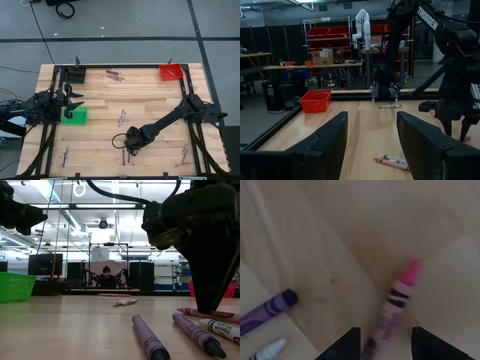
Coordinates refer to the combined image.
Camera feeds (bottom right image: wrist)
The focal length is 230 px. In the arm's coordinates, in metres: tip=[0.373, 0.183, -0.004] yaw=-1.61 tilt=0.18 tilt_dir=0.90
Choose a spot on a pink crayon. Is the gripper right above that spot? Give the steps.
Pink crayon: at (394, 303)
Going straight down, the gripper lands at: (388, 330)
Offset right in the picture ~ 0.001 m
Offset up in the picture ~ 0.014 m
Picture right, in the arm's axes = (cos(yaw), sin(yaw)) = (cos(-1.61), sin(-1.61)) = (-0.039, -0.999)
Picture up, in the arm's axes = (-sin(yaw), cos(yaw)) = (0.999, -0.039)
Move = offset right * picture right + offset up * picture up = 0.001 * (-0.039, -0.999) + 0.014 * (0.999, -0.039) = (0.014, -0.002) m
Target = tip + move = (0.373, 0.183) + (0.014, -0.002) = (0.387, 0.181) m
Length of the move = sqrt(0.014**2 + (-0.002)**2) = 0.014 m
Lined up (within 0.02 m)? 0.014 < 0.02, so yes
